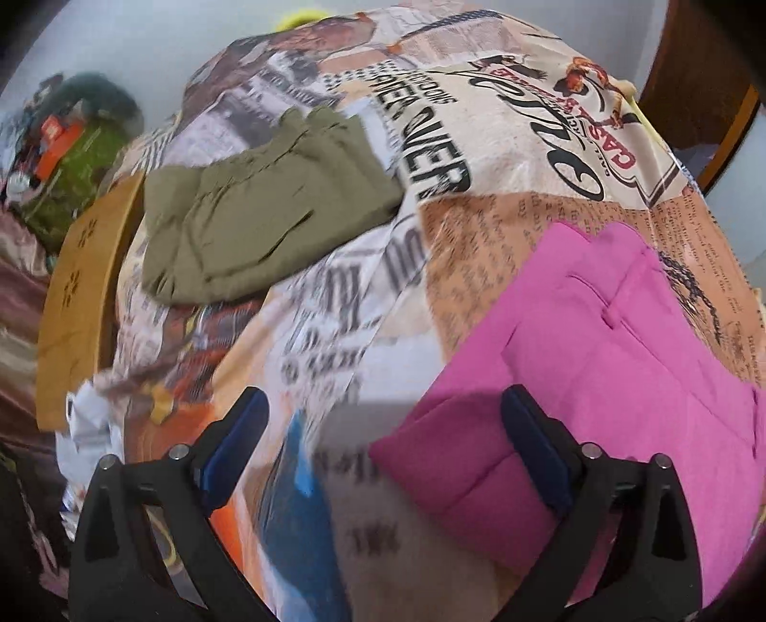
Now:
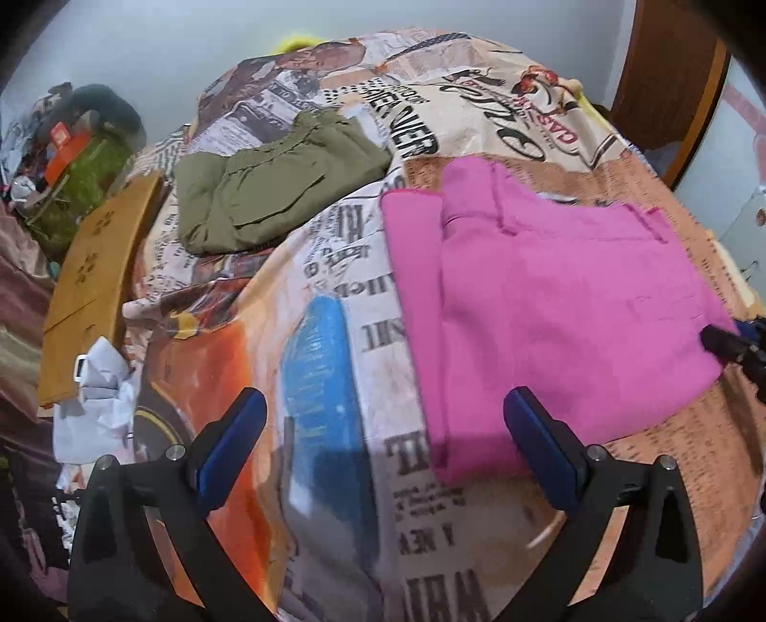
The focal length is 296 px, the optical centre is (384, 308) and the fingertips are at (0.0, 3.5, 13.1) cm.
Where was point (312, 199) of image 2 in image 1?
[296, 246]
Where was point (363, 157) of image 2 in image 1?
[363, 186]
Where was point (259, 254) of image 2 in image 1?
[239, 309]
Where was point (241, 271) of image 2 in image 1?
[217, 333]
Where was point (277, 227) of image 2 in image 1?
[253, 282]
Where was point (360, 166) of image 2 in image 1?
[359, 201]
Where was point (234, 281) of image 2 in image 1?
[208, 353]
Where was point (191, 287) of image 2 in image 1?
[159, 360]
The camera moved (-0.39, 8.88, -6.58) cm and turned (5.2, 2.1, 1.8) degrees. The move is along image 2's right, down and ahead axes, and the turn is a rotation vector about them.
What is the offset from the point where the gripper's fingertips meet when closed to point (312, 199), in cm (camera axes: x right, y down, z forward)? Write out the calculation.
Same point in image 1: (296, 246)
Lens distortion: too large to triangulate
Estimated depth ≈ 28.4 cm
Right of the camera ≈ -7.5 cm
Down from the camera ≈ -11.3 cm
Offset = (right, down, depth) - fingertips = (-7.5, -11.3, 28.4) - (0.0, 3.5, 13.1) = (-7.5, -14.8, 15.3) cm
Between the fingers? no
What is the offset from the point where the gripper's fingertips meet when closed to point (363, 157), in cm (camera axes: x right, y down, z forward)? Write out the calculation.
Same point in image 1: (363, 186)
Lens distortion: too large to triangulate
Estimated depth ≈ 28.3 cm
Right of the camera ≈ -2.3 cm
Down from the camera ≈ -16.0 cm
Offset = (right, down, depth) - fingertips = (-2.3, -16.0, 28.3) - (0.0, 3.5, 13.1) = (-2.3, -19.5, 15.2) cm
Between the fingers? no
